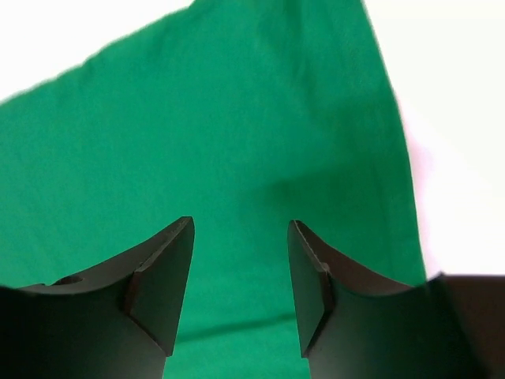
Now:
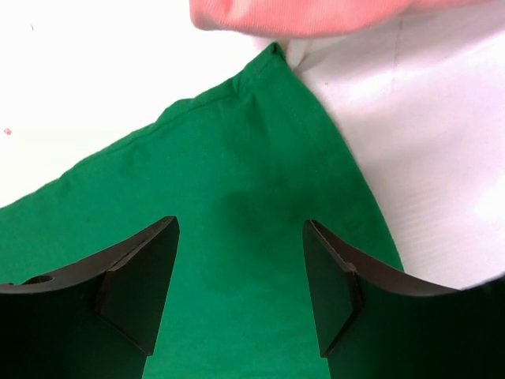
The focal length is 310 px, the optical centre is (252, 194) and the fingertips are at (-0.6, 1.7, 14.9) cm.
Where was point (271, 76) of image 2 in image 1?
out of view
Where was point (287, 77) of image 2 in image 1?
out of view
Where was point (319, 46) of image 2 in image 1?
out of view
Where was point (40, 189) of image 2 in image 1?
[63, 74]
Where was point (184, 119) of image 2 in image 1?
[220, 4]
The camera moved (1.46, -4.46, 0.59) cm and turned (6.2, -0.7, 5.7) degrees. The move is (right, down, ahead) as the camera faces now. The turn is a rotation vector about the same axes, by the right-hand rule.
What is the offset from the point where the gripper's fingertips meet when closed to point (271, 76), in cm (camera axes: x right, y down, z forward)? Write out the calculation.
In image 1: out of view, so can't triangulate
Depth: about 16.3 cm
Right of the camera = (x - centre x) * depth / focal length = (271 - 252) * 16.3 / 310 = 1.0 cm
Down from the camera = (y - centre y) * depth / focal length = (76 - 194) * 16.3 / 310 = -6.2 cm
From the fingertips = (right, down, depth) - fingertips = (1.0, -6.2, 16.3) - (-0.6, 1.7, 14.9) = (1.6, -7.9, 1.4) cm
Between the fingers? no
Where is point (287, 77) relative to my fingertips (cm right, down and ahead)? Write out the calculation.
In image 1: out of view, so can't triangulate
Depth: about 16.2 cm
Right of the camera = (x - centre x) * depth / focal length = (287 - 252) * 16.2 / 310 = 1.8 cm
Down from the camera = (y - centre y) * depth / focal length = (77 - 194) * 16.2 / 310 = -6.1 cm
From the fingertips = (right, down, depth) - fingertips = (1.8, -6.1, 16.2) - (-0.6, 1.7, 14.9) = (2.4, -7.8, 1.3) cm
Between the fingers? no
